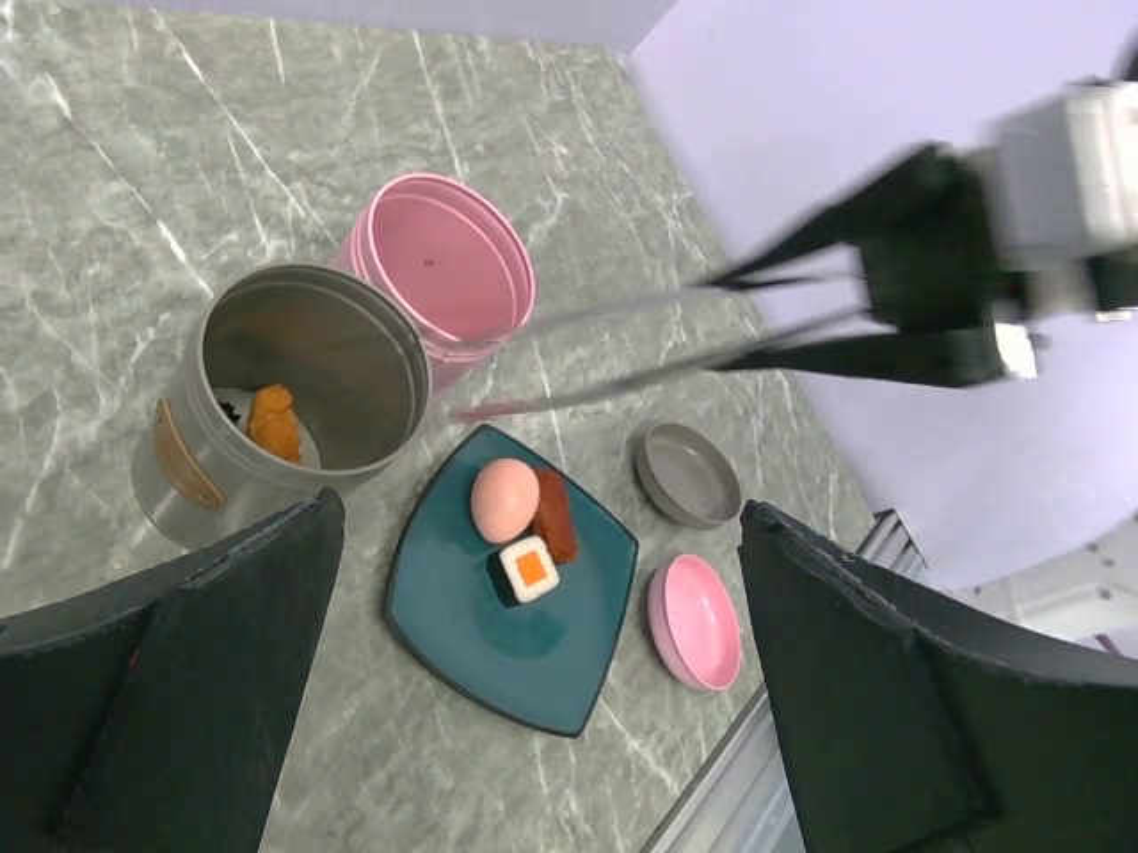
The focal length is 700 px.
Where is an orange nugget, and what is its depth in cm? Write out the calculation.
Location: (274, 427)
Opposite edges: (248, 423), (297, 423)
Size in the image = 297 - 248 = 49 px
Actual size ≈ 2.6 cm
Depth = focal length × actual size / size in the image = 700 × 2.6 / 49 = 37.1 cm
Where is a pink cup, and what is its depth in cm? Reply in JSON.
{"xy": [432, 244], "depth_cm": 44.5}
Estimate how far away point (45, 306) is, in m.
0.39
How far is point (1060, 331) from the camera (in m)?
0.74
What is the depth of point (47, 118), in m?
0.42
